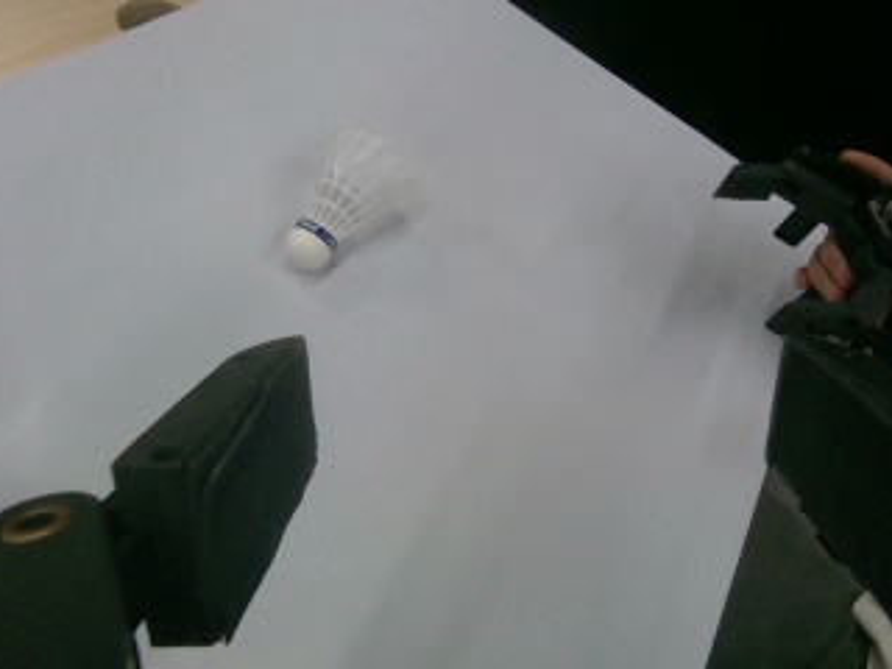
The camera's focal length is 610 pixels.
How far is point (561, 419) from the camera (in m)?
0.355
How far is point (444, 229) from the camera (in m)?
0.392
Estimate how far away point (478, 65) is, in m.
0.483
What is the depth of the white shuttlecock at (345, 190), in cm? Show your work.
Actual size ~ 7.3 cm
Opposite edges: (289, 228), (398, 157)
Size in pixels = sqrt((398 - 289)**2 + (228 - 157)**2) = 130 px
Depth = focal length * actual size / size in pixels = 610 * 7.3 / 130 = 34.3 cm
